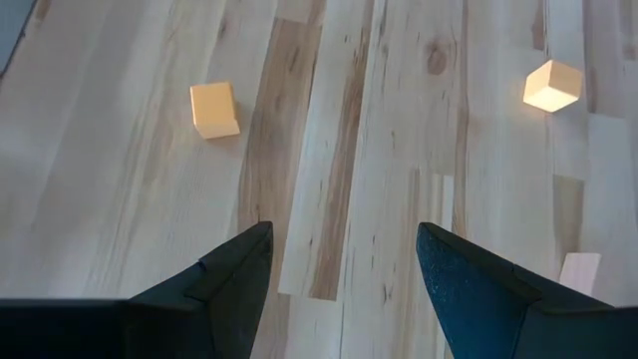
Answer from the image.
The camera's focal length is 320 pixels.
**Question:** For moving the pale wooden block @ 576,279 to the small orange block @ 211,96, state the direction in the image: up or down. Answer in JSON.
**Answer:** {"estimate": "up"}

**Question:** The spot occupied by the pale natural wood block @ 554,83 is where the small orange block @ 211,96 needs to end up; what move in the camera's left/right, up/down and forward/back directions gets it there? (in cm) Positive means right and down and forward. Answer in JSON.
**Answer:** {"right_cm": 27.6, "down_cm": -2.3, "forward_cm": 4.2}

**Question:** Keeping the small orange block @ 211,96 where it is, which way must the pale wooden block @ 576,279 be moved to reach it, right or left? Answer in JSON.
**Answer:** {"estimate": "left"}

**Question:** Hey, quick question: would the small orange block @ 211,96 be narrow enough for the gripper if the fingers open to 6.9 centimetres? Answer in JSON.
**Answer:** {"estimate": true}

